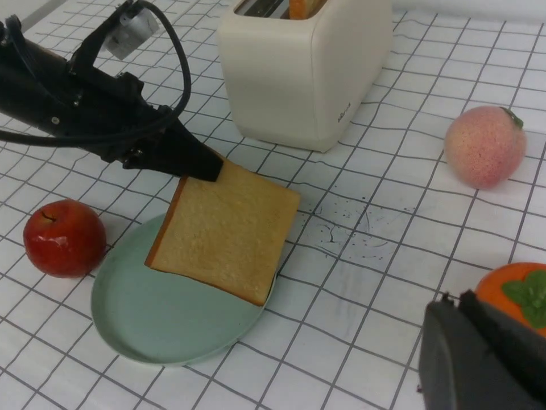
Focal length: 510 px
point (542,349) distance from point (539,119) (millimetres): 577
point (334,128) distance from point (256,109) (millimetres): 90
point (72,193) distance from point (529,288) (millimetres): 522
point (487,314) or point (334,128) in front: point (487,314)
